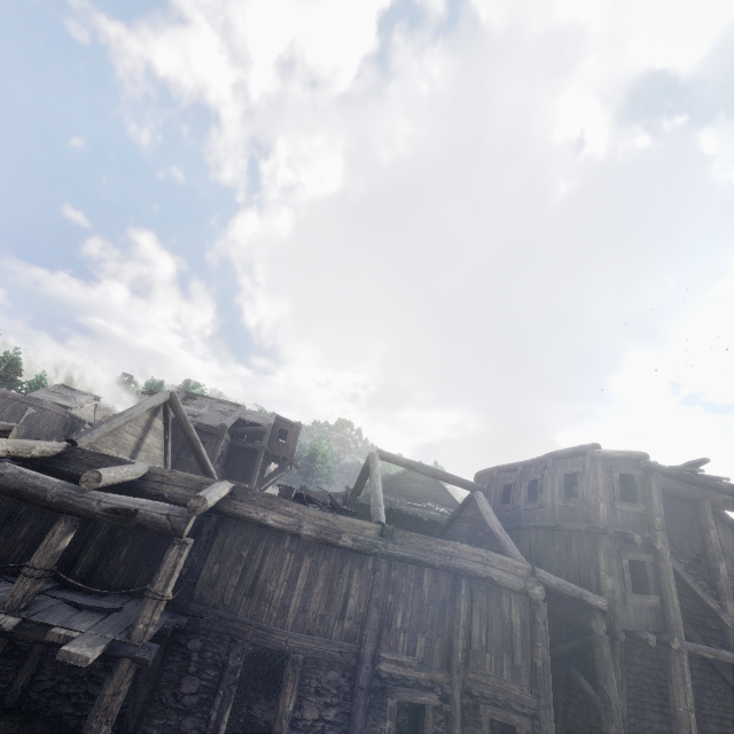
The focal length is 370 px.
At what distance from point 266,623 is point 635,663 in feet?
43.0

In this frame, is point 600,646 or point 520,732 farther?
point 600,646

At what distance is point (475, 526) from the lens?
1492cm

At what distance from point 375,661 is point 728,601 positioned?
479 inches

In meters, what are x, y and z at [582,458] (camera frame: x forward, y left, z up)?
(14.08, -8.25, -3.50)

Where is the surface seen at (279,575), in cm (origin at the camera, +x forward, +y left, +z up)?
(963, 230, -546)

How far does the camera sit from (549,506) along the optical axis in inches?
589

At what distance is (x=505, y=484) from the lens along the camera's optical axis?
60.4 feet

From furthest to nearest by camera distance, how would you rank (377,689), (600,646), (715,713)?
(715,713)
(600,646)
(377,689)

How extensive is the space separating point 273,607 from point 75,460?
652 centimetres

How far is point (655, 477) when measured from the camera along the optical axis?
1341 centimetres

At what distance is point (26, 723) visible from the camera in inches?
294

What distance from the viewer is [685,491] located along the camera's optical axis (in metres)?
13.5

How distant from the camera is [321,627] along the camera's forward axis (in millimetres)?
9320

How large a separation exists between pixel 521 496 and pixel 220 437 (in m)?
17.9

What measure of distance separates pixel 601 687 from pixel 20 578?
46.5 ft

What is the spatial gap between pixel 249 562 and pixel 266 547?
529 millimetres

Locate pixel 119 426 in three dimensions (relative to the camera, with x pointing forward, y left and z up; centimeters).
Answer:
(1223, 824, -197)

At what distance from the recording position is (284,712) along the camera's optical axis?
844 centimetres

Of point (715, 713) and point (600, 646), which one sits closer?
point (600, 646)

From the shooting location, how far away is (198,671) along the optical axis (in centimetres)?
850

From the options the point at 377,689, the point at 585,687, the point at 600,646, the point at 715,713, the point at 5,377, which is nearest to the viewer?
the point at 377,689

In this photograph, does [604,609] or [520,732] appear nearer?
[520,732]
